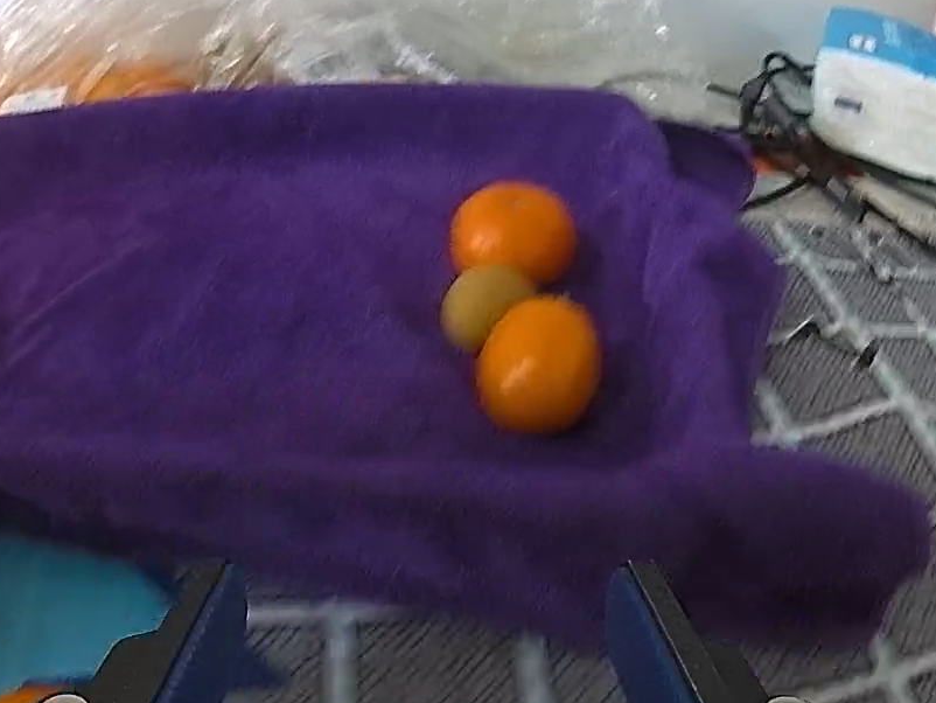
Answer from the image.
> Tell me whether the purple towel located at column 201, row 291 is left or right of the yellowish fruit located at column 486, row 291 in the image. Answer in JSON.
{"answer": "left"}
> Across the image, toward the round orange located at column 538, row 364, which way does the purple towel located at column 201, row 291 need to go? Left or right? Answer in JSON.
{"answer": "right"}
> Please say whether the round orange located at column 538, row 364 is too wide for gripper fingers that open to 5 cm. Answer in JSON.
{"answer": false}
